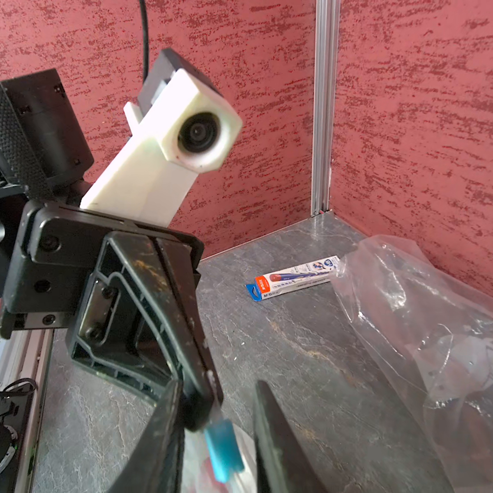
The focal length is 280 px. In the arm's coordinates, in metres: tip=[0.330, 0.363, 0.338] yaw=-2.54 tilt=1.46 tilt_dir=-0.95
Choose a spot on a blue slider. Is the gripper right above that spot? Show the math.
Blue slider: at (224, 448)
Spot straight below the gripper: (220, 398)
Offset right in the picture ≈ 0.000 m
Offset up in the picture ≈ -0.012 m
Picture right, in the arm's axes = (cos(yaw), sin(yaw)) = (cos(-2.54), sin(-2.54)) = (-0.824, -0.566)
Picture up, in the arm's axes = (-sin(yaw), cos(yaw)) = (0.566, -0.824)
Move = offset right × picture right + offset up × picture up = 0.000 × (-0.824, -0.566) + (-0.012) × (0.566, -0.824) = (-0.007, 0.010) m
Target = tip + move = (0.330, 0.363) + (-0.007, 0.010) = (0.323, 0.373) m
Distance to move = √((-0.007)² + 0.010²) = 0.012 m
Lined up (within 0.02 m)? 0.012 < 0.02, so yes
